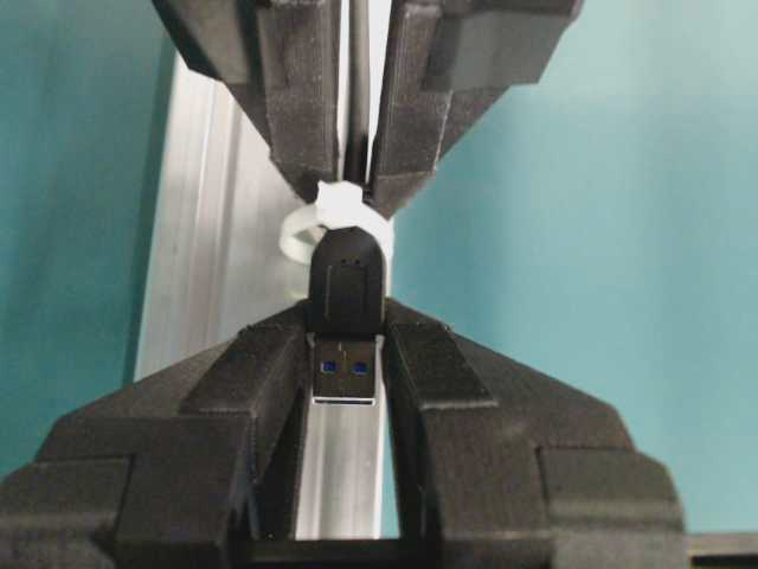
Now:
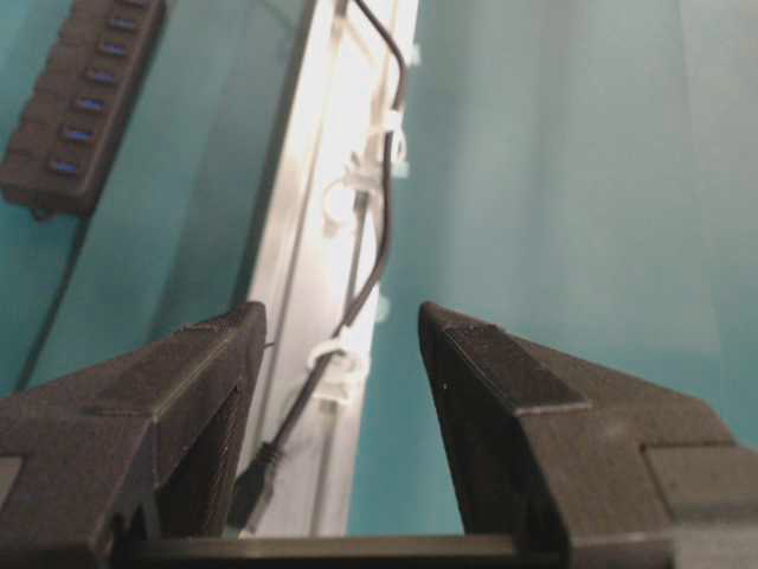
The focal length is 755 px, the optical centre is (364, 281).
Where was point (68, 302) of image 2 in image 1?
out of view
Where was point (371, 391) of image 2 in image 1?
[405, 257]
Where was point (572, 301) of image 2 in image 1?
[724, 65]
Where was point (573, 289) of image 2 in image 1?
[725, 44]
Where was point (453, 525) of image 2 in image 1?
hidden
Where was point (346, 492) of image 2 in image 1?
[380, 443]
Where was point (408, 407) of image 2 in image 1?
[469, 276]
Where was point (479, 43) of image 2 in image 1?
out of view
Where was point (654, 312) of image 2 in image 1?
out of view
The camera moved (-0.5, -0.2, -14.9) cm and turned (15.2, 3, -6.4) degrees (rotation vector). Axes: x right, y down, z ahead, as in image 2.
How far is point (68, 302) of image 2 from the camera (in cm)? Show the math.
Same point in image 1: out of view, so can't triangulate
Depth by eye: about 35.3 cm
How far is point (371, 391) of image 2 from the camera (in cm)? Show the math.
Same point in image 1: (405, 257)
Lens distortion: small
Corrected for the turn = (405, 257) rotated by (-15.2, -3, 6.4) degrees = (357, 463)
Shift in y = 463 - 391 = 72 px
Pixels from centre = 463 - 281 = 182 px
Depth = (focal length * move down - pixels from centre * move ahead) / shift = (755 * (-0.2) - 182 * (-14.9)) / 72 = (-151 - (-2711.8)) / 72 = 2560.8 / 72 = 35.6 cm
